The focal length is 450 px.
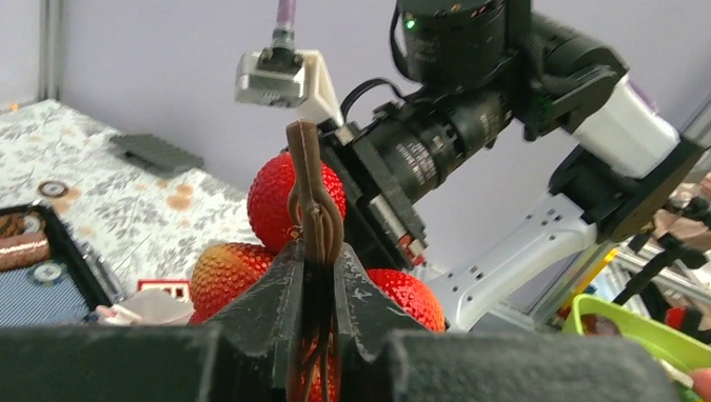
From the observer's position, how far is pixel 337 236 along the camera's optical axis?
0.394ft

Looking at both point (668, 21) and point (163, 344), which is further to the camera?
point (668, 21)

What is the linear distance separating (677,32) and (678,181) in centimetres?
27.5

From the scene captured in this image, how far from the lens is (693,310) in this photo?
2.930 ft

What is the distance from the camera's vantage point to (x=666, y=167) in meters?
0.450

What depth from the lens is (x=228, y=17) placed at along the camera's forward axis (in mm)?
733

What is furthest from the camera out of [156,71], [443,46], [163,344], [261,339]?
[156,71]

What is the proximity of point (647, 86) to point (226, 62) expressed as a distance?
647mm

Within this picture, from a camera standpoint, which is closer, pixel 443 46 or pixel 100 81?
pixel 443 46

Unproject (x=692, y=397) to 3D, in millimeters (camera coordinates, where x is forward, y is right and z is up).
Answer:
(764, 540, -316)

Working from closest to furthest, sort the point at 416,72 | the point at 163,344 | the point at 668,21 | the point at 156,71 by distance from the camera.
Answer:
1. the point at 163,344
2. the point at 416,72
3. the point at 668,21
4. the point at 156,71

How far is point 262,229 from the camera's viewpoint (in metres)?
0.156

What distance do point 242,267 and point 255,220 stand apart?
18mm

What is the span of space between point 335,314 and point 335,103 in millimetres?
198

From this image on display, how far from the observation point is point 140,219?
668mm

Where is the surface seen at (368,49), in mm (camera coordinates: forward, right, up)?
(718, 19, 240)

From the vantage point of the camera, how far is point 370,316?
8.6cm

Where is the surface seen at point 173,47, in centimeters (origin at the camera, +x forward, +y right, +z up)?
(77.5, -32.3, 27.1)

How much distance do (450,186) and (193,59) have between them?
502mm

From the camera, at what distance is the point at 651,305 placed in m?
1.078

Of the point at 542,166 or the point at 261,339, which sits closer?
the point at 261,339

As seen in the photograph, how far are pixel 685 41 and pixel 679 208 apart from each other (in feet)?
2.105

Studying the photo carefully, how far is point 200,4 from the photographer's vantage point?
731 mm
